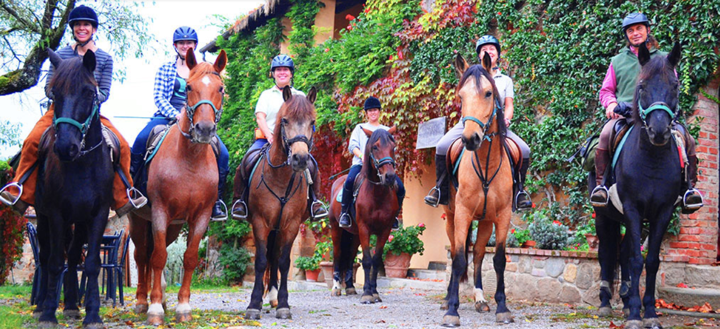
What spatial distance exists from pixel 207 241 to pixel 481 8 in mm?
11468

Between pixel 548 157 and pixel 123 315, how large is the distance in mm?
6932

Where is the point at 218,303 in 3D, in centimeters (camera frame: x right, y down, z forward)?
(-210, 206, 976)

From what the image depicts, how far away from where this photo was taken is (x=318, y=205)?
8297 mm

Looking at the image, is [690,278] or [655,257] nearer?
[655,257]

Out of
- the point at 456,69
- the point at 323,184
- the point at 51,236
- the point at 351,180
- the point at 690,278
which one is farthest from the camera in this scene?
the point at 323,184

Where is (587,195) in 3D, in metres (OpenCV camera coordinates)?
(3.56, 0.48, 10.26)

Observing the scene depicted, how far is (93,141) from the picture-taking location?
607cm

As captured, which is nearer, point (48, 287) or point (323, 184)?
point (48, 287)

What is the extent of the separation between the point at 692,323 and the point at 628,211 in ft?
4.69

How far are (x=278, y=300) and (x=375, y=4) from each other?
962 centimetres

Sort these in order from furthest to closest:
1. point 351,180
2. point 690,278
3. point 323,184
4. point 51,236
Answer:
point 323,184, point 351,180, point 690,278, point 51,236

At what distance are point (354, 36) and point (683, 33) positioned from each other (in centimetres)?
811

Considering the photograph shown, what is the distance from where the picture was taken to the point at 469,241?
924 cm

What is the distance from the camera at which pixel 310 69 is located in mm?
17406

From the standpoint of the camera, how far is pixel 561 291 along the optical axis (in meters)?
8.77

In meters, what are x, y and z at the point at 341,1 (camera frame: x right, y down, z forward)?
(-0.55, -4.80, 19.38)

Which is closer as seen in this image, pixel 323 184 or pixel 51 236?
pixel 51 236

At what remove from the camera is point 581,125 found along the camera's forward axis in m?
10.6

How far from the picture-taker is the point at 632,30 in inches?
287

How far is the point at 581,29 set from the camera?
10797mm

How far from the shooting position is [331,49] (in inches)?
650

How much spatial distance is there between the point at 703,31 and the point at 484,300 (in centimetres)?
472
